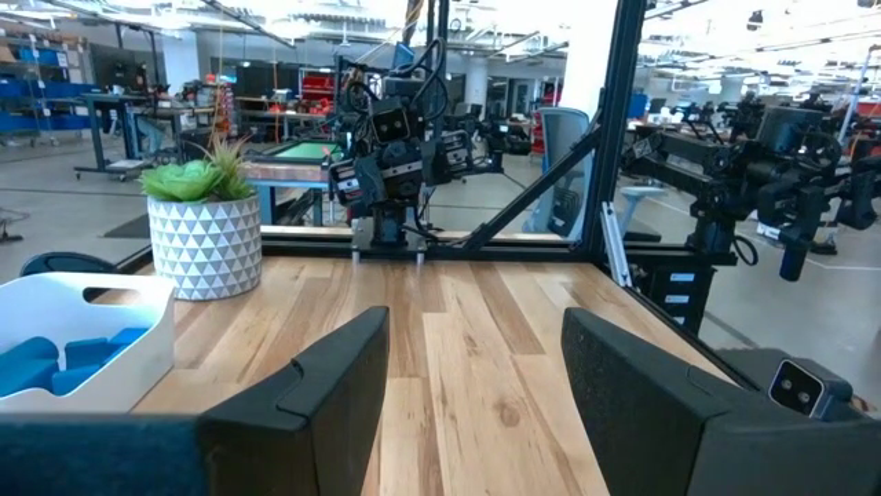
fingertip-to-blue block at 87,352 displacement - 32.4 cm left, 15.9 cm down, 23.7 cm forward
